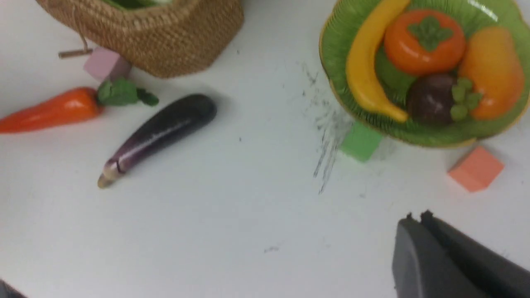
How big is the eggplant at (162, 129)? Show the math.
Actual span ≈ 15.2 cm
Opposite edges: (103, 167), (211, 99)
Span in pixels = √((211 − 103)² + (167 − 99)²) = 128 px
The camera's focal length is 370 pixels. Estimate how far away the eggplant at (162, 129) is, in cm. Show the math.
Depth = focal length × actual span / span in pixels = 370 × 15.2 / 128 = 43.9 cm
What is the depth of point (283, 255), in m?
0.432
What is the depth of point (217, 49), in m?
0.486
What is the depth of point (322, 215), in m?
0.443
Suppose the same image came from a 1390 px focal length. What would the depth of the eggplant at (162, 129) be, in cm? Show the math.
Depth = focal length × actual span / span in pixels = 1390 × 15.2 / 128 = 165.1 cm
